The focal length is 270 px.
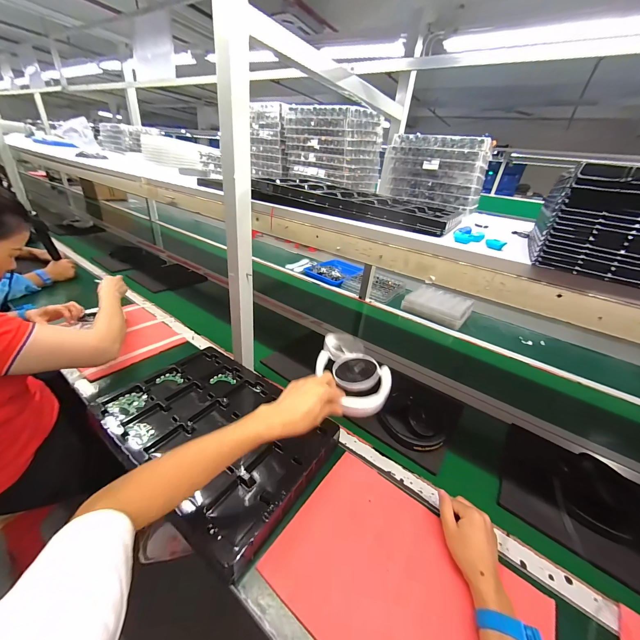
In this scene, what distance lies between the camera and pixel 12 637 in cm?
19.4

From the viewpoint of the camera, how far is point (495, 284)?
36.6cm

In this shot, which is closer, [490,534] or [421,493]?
[490,534]

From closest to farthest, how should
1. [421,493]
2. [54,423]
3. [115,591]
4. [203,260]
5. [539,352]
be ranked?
[115,591]
[421,493]
[54,423]
[539,352]
[203,260]

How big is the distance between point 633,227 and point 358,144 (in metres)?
0.79

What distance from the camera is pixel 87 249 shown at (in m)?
1.78

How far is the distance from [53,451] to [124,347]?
0.30m

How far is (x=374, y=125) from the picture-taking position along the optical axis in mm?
925

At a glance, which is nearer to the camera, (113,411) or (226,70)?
(226,70)

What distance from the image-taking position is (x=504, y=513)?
1.716ft

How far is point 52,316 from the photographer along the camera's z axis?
0.80 m

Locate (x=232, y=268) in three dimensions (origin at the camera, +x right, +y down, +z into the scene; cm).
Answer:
(-20.1, -11.9, 62.8)

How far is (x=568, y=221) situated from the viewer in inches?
12.16

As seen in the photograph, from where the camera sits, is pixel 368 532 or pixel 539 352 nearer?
pixel 368 532

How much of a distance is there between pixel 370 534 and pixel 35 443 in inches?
32.95

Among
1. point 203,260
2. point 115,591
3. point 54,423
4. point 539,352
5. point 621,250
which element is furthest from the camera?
point 203,260

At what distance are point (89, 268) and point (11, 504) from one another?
97.3cm

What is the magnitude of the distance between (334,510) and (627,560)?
1.669 ft

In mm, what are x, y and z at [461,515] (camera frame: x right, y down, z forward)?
(235, 324, 450)

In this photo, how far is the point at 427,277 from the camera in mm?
416

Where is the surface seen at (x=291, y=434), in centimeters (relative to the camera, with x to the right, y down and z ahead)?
(-4.5, 17.7, 42.0)

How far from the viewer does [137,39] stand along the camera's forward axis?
1129 millimetres

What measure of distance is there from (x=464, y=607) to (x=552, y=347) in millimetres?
1282
